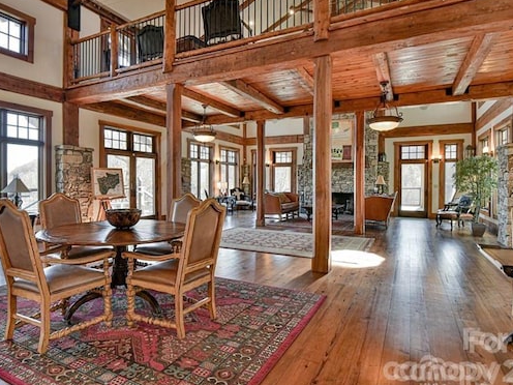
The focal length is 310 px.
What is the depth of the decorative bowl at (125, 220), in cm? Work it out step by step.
Opposite edges: (105, 217), (140, 216)
Actual size ≈ 32.9 cm
Apparent size = √((140 − 105)² + (217 − 216)²) = 35 px
Depth = focal length × actual size ÷ apparent size = 310 × 32.9 ÷ 35 = 291.4 cm
